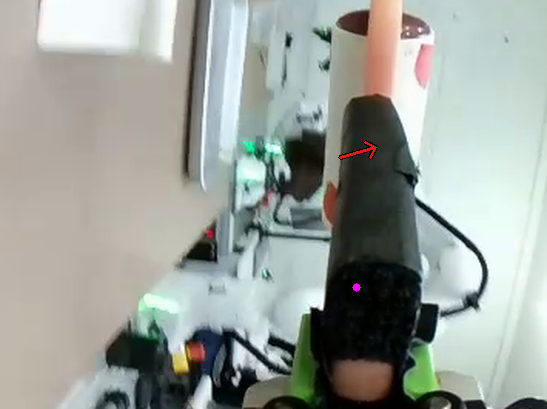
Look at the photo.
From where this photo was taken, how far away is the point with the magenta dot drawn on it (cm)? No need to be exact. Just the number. 10
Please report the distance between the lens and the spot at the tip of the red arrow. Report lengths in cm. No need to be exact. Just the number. 14
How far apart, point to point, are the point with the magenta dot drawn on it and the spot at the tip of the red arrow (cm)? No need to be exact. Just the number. 5
